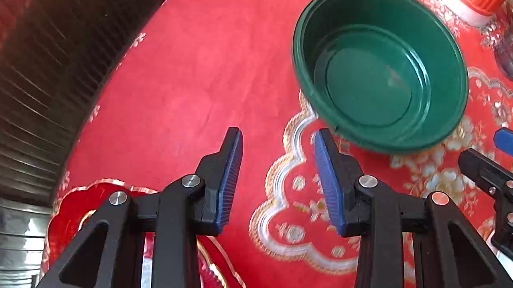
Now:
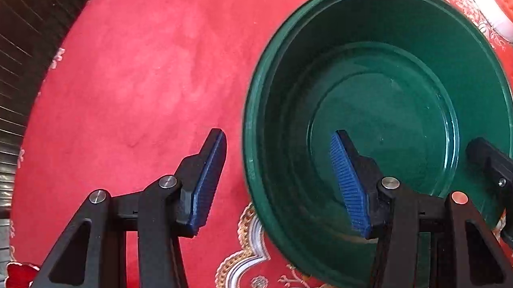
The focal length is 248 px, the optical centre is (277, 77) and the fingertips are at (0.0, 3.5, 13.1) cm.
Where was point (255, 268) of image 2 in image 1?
[296, 169]
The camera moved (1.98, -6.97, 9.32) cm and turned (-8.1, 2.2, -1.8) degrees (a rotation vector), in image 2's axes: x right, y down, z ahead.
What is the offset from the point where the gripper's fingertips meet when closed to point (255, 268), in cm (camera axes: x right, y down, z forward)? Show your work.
Match in image 1: (296, 169)
Lens distortion: too large to triangulate
Depth by eye ≈ 12.2 cm
Right of the camera ≈ -1.4 cm
Down from the camera ≈ 12.1 cm
From the fingertips = (right, down, depth) − fingertips = (-1.4, 12.1, 12.2) − (0.0, 3.5, 13.1) = (-1.4, 8.6, -0.9) cm
If I closed now, would that point be between the fingertips? no
